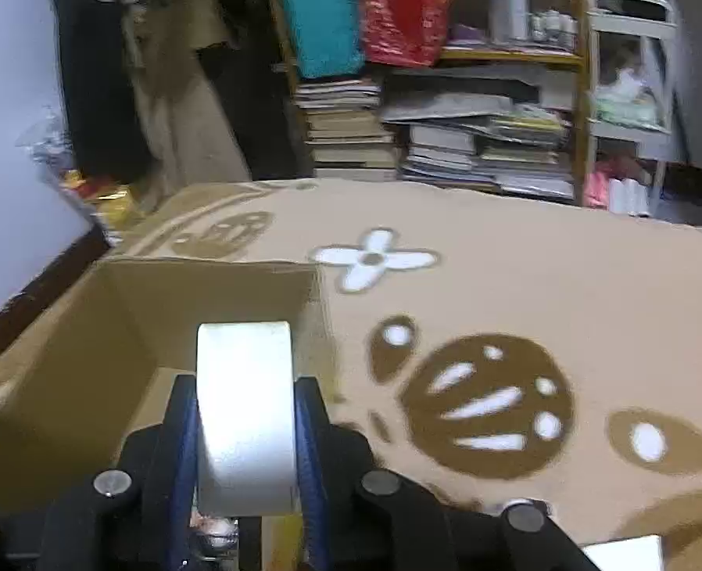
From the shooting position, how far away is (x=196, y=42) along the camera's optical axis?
3.150ft

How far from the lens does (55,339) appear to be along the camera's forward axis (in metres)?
0.229

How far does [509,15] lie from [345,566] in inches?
44.13

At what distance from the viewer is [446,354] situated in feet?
1.096

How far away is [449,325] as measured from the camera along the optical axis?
354mm

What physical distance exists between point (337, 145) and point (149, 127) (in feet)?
1.479

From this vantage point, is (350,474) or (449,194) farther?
(449,194)

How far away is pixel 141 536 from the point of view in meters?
0.062

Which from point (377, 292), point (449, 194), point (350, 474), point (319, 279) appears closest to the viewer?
point (350, 474)

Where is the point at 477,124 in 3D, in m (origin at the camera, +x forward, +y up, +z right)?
(1.043, 0.359, 0.302)

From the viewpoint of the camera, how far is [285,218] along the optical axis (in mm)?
499

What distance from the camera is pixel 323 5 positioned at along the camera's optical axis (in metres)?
0.869

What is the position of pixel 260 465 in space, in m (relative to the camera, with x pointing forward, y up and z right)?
(0.098, -0.039, -0.018)

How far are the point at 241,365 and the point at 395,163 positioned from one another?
1.087 m

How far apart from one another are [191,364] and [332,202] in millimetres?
257

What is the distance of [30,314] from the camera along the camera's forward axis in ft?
3.527

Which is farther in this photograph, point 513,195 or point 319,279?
point 513,195

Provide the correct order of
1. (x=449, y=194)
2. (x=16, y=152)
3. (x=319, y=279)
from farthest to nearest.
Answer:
(x=16, y=152) > (x=449, y=194) > (x=319, y=279)

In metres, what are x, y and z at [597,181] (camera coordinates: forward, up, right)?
(1.044, 0.238, 0.611)

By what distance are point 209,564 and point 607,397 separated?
0.264 metres

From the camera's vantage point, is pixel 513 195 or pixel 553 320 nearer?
pixel 553 320

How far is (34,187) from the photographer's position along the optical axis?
3.381ft

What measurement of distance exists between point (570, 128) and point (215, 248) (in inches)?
35.14
